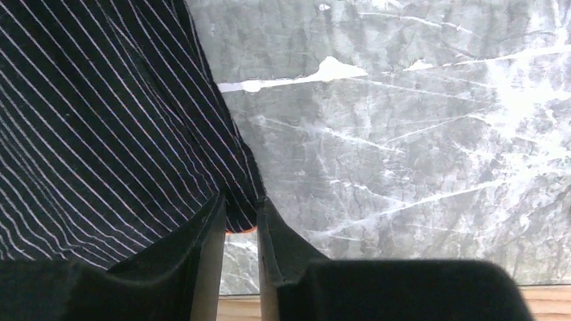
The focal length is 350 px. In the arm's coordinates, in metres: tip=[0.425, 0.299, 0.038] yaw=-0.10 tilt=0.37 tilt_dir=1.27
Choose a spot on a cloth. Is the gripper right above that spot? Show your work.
Cloth: pixel (75, 143)
Where the gripper would land: (238, 173)
Offset right in the picture ≈ -0.072 m
Offset up in the picture ≈ 0.020 m
Picture right, in the arm's axes = (cos(yaw), sin(yaw)) = (cos(-0.10), sin(-0.10)) = (0.995, -0.100)
Picture up, in the arm's axes = (-sin(yaw), cos(yaw)) = (0.100, 0.995)
Move = offset right * picture right + offset up * picture up = -0.072 * (0.995, -0.100) + 0.020 * (0.100, 0.995) = (-0.070, 0.027) m
Goal = tip + move = (0.425, 0.299) + (-0.070, 0.027) = (0.355, 0.326) m
Length of the move = sqrt((-0.070)^2 + 0.027^2) = 0.075 m
Lined up (within 0.02 m)? 0.075 >= 0.02, so no
